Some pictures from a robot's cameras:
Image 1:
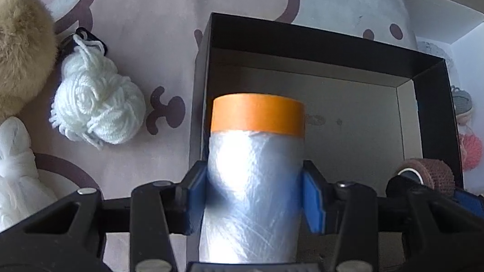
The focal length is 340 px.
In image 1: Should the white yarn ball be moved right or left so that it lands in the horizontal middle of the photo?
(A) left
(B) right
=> B
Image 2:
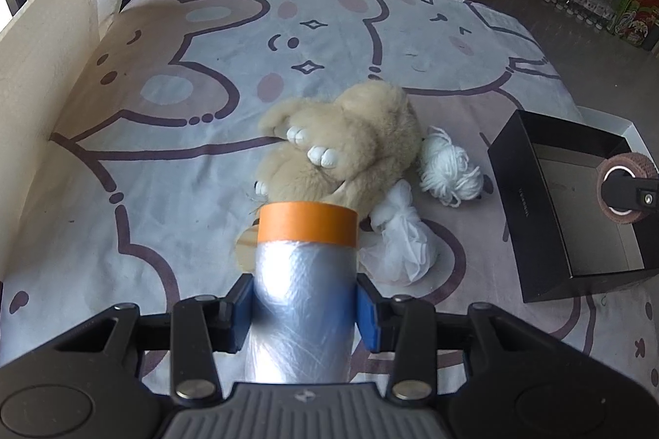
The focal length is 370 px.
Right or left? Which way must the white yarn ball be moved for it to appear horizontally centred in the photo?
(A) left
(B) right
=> A
